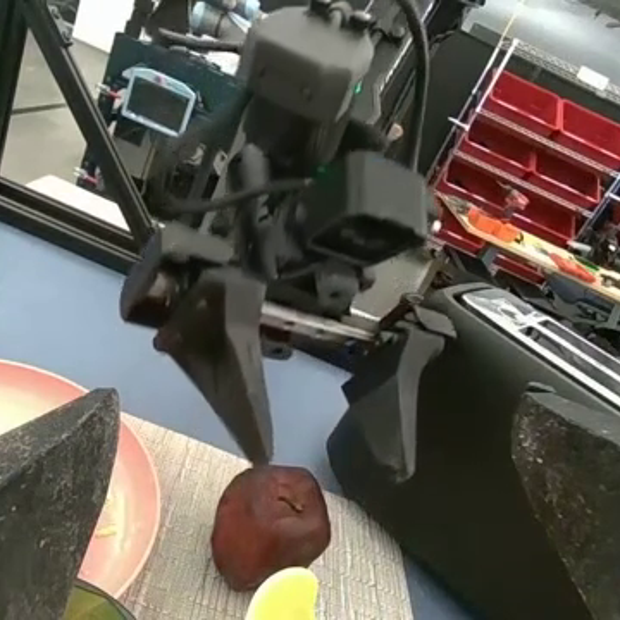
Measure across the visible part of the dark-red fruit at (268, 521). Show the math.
Actual span ≈ 6.9 cm
Endpoints: (210, 547), (322, 498)
Span in pixels = sqrt((322 - 210)^2 + (547 - 498)^2) = 122 px
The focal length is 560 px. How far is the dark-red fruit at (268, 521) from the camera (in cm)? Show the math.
Distance = focal length * actual span / span in pixels = 560 * 6.9 / 122 = 31.7 cm
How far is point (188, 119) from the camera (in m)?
2.487
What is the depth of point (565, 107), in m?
3.464
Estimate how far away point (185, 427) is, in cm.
41.8
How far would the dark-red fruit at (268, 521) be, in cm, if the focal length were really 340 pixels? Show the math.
Distance = focal length * actual span / span in pixels = 340 * 6.9 / 122 = 19.2 cm
